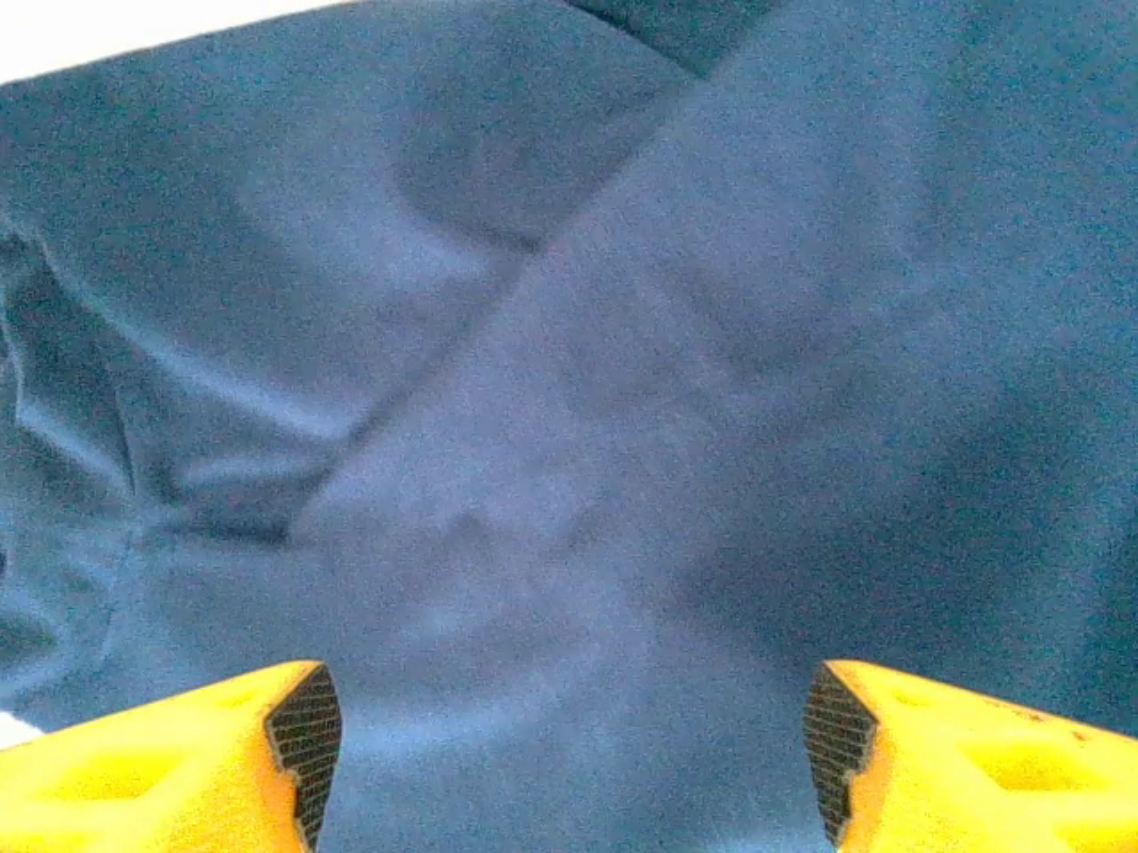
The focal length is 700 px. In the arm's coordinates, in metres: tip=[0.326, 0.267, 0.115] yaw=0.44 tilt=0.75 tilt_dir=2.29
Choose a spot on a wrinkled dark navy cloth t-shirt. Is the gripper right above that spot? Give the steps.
Wrinkled dark navy cloth t-shirt: at (566, 372)
Going straight down, the gripper lands at: (654, 664)
Gap right in the image ≈ -0.016 m
Gap up in the image ≈ 0.069 m
Image right, in the arm's axes = (cos(yaw), sin(yaw)) = (cos(0.44), sin(0.44)) = (0.905, 0.426)
Image up, in the arm's axes = (-sin(yaw), cos(yaw)) = (-0.426, 0.905)
Move = gap right × image right + gap up × image up = -0.016 × (0.905, 0.426) + 0.069 × (-0.426, 0.905) = (-0.044, 0.056) m
New position = tip + move = (0.326, 0.267) + (-0.044, 0.056) = (0.282, 0.323) m
Length of the move = √((-0.044)² + 0.056²) = 0.071 m
Lined up (within 0.02 m)? 0.071 ≥ 0.02, so no
